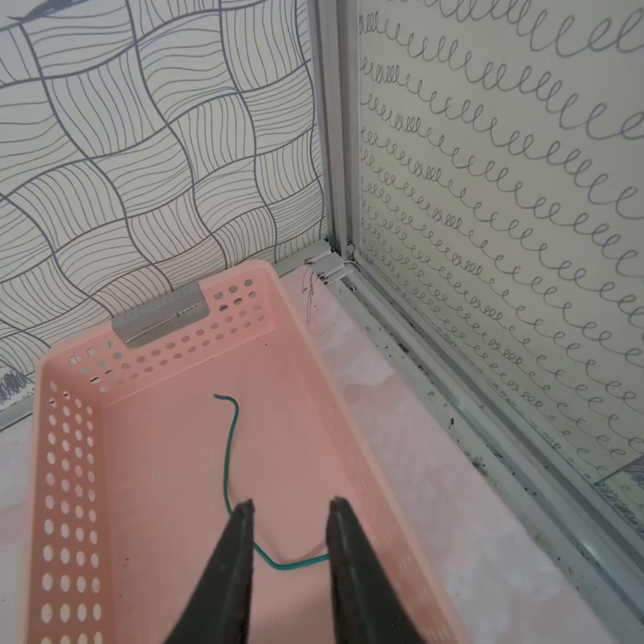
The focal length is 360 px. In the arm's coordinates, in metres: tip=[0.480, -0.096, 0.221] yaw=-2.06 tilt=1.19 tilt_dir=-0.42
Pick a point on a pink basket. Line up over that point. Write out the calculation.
Pink basket: at (65, 446)
Where the gripper would land: (335, 602)
Gap right in the image ≈ -0.197 m
Gap up in the image ≈ 0.085 m
Image right, in the arm's axes = (cos(yaw), sin(yaw)) = (cos(-2.06), sin(-2.06)) = (-0.470, -0.883)
Image up, in the arm's axes = (-sin(yaw), cos(yaw)) = (0.883, -0.470)
Move = gap right × image right + gap up × image up = -0.197 × (-0.470, -0.883) + 0.085 × (0.883, -0.470) = (0.168, 0.134) m
Goal = tip + move = (0.480, -0.096) + (0.168, 0.134) = (0.648, 0.038) m
Distance to move = √(0.168² + 0.134²) = 0.215 m
Already lined up (within 0.02 m)? 0.215 ≥ 0.02, so no
